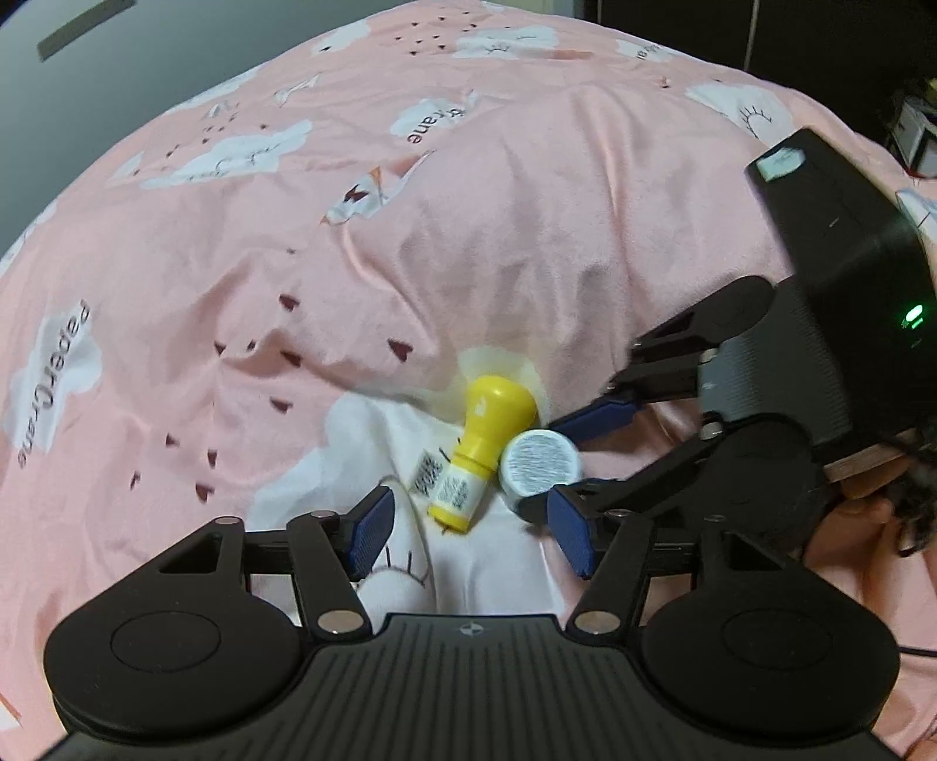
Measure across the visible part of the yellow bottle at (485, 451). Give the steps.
Real size ≈ 8.3 cm
Edge pixels: (457, 532), (511, 380)
Size in the image = √((511 - 457)² + (532 - 380)²) = 161 px
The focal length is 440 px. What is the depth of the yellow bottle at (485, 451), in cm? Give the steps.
Distance from the camera = focal length × real size / size in the image = 440 × 8.3 / 161 = 22.7 cm
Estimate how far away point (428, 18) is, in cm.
67.3
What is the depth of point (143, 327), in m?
0.270
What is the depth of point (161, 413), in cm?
25.5
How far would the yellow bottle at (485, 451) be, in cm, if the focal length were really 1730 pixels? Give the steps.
Distance from the camera = focal length × real size / size in the image = 1730 × 8.3 / 161 = 89.2 cm
